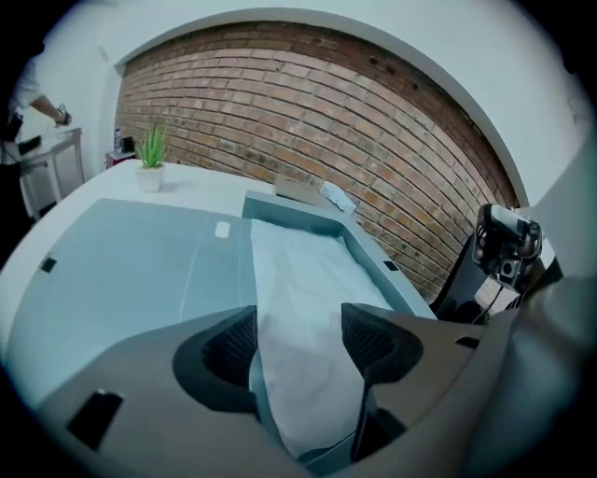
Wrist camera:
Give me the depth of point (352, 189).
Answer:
~0.554 m
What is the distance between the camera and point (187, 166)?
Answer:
~0.330 m
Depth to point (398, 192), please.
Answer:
~0.513 m
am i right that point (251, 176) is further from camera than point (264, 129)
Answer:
yes
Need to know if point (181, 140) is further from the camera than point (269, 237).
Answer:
yes
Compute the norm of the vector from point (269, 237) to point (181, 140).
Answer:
~0.899 m
